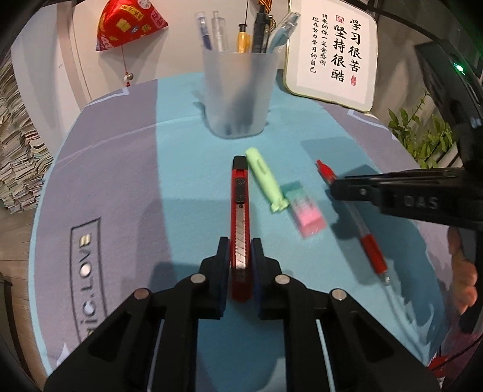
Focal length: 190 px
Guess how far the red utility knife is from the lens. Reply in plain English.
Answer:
I'd say 13.7 centimetres.
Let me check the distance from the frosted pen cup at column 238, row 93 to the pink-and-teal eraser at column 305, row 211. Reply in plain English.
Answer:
That's roughly 11.7 centimetres.
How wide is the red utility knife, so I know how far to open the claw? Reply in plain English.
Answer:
Something like 1.4 centimetres.
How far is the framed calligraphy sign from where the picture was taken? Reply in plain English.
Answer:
Roughly 22.7 centimetres.
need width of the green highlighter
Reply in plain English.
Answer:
Looks like 1.6 centimetres.
